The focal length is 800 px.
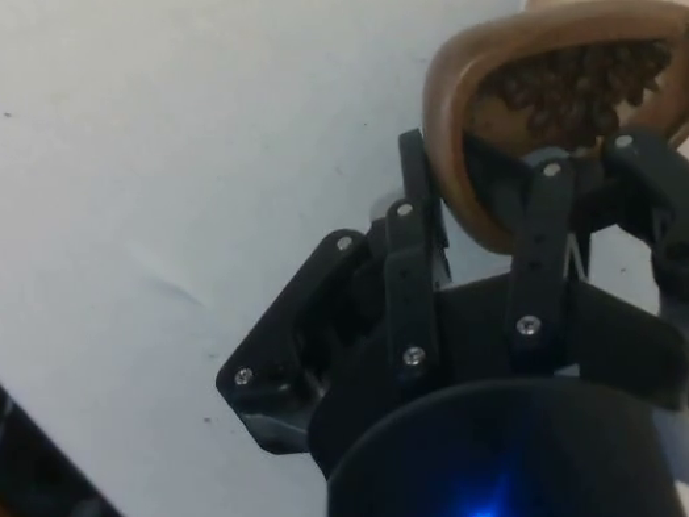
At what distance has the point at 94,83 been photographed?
16.73 inches

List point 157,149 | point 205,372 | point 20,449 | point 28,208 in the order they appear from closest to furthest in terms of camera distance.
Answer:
point 157,149
point 28,208
point 205,372
point 20,449

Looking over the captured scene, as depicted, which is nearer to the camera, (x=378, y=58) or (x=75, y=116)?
(x=378, y=58)

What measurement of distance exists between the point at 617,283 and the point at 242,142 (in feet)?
0.674

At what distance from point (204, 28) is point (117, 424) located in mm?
318

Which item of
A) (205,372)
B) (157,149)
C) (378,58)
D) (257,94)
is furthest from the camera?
(205,372)

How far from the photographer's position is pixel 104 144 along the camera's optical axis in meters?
0.445

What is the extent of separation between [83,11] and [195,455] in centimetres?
32.0

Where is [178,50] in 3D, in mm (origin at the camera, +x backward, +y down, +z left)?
(-401, -103, 82)

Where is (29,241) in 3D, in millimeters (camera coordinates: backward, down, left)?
(-503, -11, 196)

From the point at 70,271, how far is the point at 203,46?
18.9 cm

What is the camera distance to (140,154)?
0.442 metres

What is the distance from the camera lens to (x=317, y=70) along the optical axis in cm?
38.6

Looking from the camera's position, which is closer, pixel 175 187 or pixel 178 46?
pixel 178 46

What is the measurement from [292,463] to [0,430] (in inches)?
11.34

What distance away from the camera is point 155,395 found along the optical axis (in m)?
0.554

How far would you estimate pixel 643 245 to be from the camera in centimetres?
39.1

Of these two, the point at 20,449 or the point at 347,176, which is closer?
the point at 347,176

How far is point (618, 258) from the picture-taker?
1.306 feet

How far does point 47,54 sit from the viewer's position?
16.64 inches

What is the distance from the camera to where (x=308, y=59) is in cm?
38.5

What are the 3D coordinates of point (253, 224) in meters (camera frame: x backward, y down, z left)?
(-0.448, -0.019, 0.051)

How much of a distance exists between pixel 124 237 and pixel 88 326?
0.087 metres
